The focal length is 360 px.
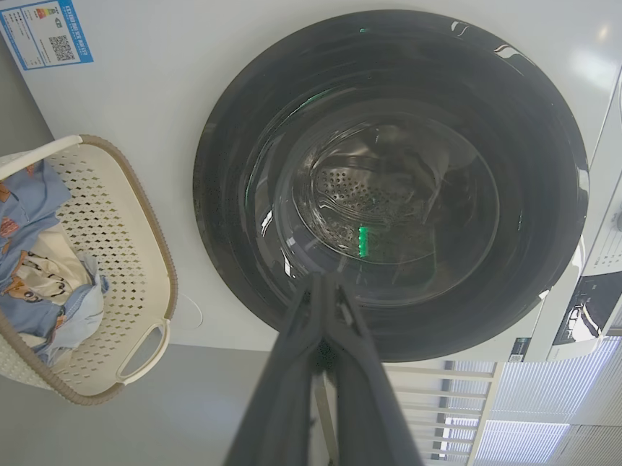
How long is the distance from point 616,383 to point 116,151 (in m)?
2.389

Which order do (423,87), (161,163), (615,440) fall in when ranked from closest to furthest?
(423,87) → (161,163) → (615,440)

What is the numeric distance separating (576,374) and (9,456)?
2.202m

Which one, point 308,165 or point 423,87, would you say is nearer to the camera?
point 423,87

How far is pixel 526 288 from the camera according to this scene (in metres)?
0.442

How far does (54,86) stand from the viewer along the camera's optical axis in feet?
1.407

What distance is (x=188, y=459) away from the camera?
0.832 meters

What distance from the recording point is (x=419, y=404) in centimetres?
194.1

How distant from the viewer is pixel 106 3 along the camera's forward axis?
36.6 centimetres

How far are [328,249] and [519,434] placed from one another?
233.0 cm

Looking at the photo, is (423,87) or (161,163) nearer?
(423,87)

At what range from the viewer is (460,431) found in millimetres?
1990

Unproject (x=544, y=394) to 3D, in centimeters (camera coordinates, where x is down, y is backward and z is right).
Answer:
(87.6, -187.3, 125.8)

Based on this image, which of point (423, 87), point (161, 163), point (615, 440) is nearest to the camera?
point (423, 87)

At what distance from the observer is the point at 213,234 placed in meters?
0.479

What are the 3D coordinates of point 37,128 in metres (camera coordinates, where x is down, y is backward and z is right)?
(-0.136, -0.470, -0.357)

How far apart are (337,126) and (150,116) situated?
223mm

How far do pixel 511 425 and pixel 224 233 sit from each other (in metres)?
2.357

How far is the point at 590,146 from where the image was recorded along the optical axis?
364mm

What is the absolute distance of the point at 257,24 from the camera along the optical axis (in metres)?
0.353

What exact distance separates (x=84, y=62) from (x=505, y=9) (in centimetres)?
44.7

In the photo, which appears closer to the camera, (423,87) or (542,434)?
(423,87)

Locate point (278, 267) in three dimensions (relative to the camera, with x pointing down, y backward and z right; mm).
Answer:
(48, -506, -45)
